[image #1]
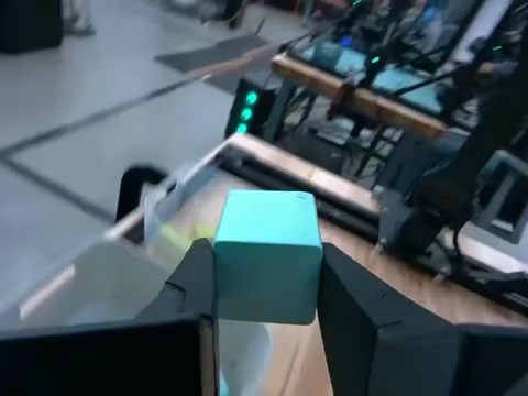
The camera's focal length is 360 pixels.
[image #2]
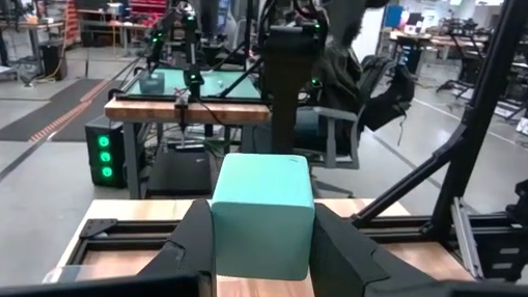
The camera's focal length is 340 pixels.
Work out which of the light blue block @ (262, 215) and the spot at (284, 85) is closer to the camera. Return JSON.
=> {"result": "light blue block @ (262, 215)"}
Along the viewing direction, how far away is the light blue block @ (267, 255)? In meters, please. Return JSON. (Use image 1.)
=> {"result_m": 0.1}
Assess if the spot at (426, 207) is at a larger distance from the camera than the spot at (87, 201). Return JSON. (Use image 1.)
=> {"result": false}
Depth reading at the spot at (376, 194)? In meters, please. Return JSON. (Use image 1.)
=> {"result_m": 0.8}
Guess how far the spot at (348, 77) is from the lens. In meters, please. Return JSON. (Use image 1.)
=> {"result_m": 1.7}
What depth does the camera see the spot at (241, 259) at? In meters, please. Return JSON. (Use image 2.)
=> {"result_m": 0.1}
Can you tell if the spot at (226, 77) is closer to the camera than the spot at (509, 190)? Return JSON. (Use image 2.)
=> {"result": true}
